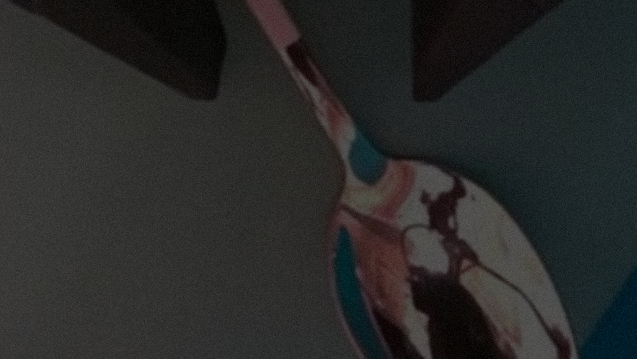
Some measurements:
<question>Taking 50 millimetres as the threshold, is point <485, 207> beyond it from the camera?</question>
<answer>Yes.</answer>
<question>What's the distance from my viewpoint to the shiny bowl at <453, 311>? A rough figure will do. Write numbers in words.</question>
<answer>One hundred four millimetres.</answer>
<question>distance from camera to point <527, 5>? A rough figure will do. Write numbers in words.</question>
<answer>Seventy-one millimetres.</answer>
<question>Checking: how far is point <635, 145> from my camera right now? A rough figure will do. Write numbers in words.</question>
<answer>One hundred fifteen millimetres.</answer>
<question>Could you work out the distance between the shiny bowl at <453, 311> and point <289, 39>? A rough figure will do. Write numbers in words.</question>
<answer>Forty-eight millimetres.</answer>
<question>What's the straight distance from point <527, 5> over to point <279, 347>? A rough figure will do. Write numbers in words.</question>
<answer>Seventy-five millimetres.</answer>
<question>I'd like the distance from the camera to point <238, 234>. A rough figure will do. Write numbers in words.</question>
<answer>One hundred sixteen millimetres.</answer>
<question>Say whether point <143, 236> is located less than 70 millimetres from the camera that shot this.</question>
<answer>No.</answer>
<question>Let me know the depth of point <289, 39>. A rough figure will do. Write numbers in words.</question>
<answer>One hundred six millimetres.</answer>
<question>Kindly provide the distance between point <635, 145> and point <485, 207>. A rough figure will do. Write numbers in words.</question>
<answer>Thirty-one millimetres.</answer>
